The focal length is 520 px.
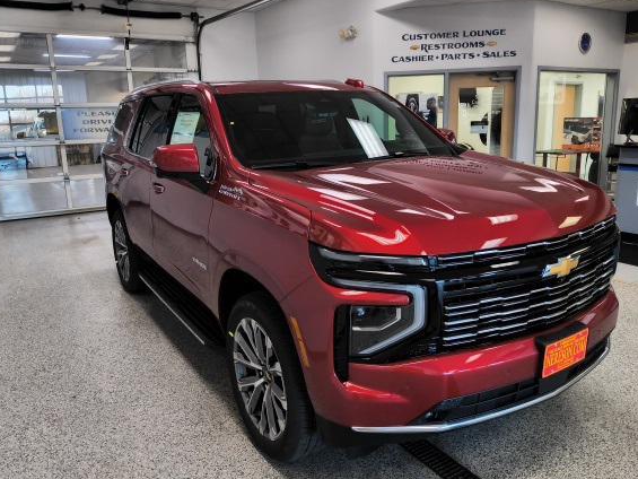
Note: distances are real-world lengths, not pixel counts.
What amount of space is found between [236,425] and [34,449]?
0.91m

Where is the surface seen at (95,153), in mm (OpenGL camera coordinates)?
(-4124, 1598, -9765)

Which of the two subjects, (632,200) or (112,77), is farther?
(112,77)

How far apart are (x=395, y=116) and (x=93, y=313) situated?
281 cm

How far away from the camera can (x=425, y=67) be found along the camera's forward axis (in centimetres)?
824

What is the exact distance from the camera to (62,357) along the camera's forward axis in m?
3.44

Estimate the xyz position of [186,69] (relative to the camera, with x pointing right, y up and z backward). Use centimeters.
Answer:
(-254, 328, -1011)

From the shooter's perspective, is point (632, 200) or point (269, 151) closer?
point (269, 151)

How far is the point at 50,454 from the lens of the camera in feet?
7.91

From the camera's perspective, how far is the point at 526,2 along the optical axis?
772 centimetres

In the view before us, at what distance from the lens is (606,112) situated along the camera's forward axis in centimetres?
949

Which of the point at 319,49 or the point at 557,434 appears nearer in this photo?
the point at 557,434

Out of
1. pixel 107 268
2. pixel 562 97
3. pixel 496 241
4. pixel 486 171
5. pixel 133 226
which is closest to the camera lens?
pixel 496 241

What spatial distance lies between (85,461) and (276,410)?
918 mm

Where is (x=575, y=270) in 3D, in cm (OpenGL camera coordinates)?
(95, -12, -193)

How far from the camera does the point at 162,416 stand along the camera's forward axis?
106 inches

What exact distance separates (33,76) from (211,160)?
317 inches

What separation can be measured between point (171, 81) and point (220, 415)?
211 centimetres

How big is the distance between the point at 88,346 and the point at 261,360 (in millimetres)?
1955

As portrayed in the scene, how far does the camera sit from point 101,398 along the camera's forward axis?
2899 millimetres

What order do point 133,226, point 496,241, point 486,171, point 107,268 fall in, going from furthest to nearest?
1. point 107,268
2. point 133,226
3. point 486,171
4. point 496,241

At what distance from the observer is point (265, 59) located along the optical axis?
34.8 feet

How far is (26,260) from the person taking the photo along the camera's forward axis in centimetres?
607
